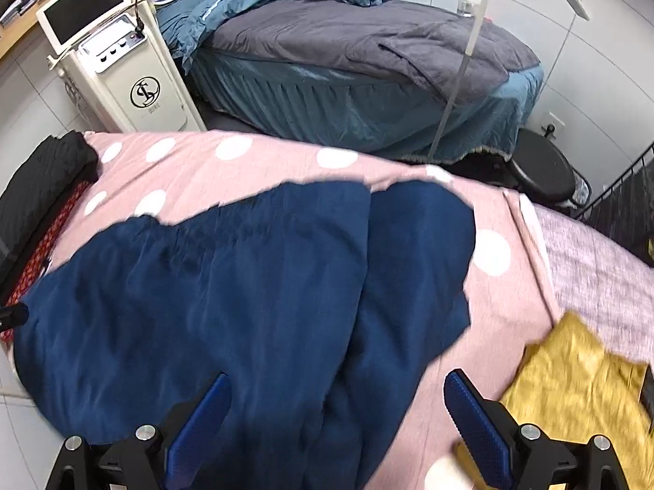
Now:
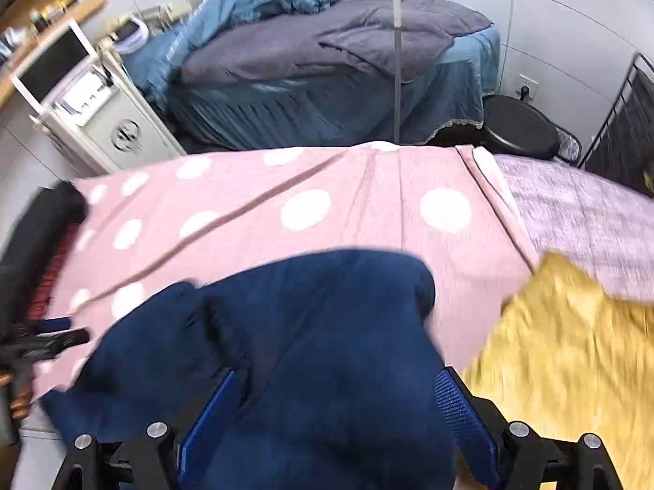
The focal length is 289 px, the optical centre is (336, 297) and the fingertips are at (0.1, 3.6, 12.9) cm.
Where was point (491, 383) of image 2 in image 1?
[518, 417]
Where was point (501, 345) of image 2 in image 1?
[528, 387]
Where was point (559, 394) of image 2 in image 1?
[563, 428]
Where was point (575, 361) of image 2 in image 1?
[576, 404]
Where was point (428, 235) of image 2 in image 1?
[473, 274]
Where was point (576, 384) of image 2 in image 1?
[575, 422]
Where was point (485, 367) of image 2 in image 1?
[514, 403]
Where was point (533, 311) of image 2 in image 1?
[554, 363]
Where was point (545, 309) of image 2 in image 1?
[562, 362]
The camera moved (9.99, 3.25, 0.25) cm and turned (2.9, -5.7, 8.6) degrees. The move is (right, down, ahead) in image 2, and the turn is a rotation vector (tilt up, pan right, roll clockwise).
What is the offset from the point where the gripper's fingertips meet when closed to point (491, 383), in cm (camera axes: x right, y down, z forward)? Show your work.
Same point in image 1: (518, 417)
Lens distortion: too large to triangulate
Estimated depth: about 21.0 cm
Right of the camera: about 13.1 cm
Down from the camera: about 7.3 cm
Offset = (right, down, depth) - fingertips = (13.1, 7.3, 21.0) - (0.1, 3.6, 12.9) = (13.0, 3.7, 8.1) cm
Between the fingers? no
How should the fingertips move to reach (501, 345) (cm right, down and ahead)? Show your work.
Same point in image 1: (528, 387)
Lens distortion: too large to triangulate
Estimated depth: about 22.4 cm
Right of the camera: about 14.7 cm
Down from the camera: about 4.3 cm
Offset = (right, down, depth) - fingertips = (14.7, 4.3, 22.4) - (0.1, 3.6, 12.9) = (14.6, 0.7, 9.5) cm
Between the fingers? no
